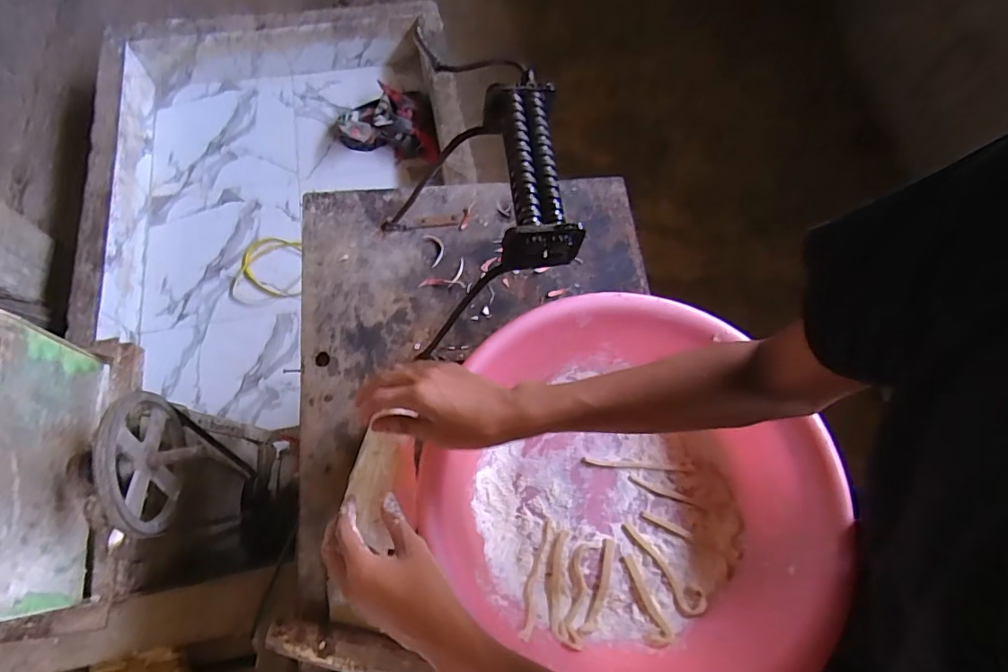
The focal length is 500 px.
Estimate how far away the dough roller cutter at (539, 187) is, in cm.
48.5
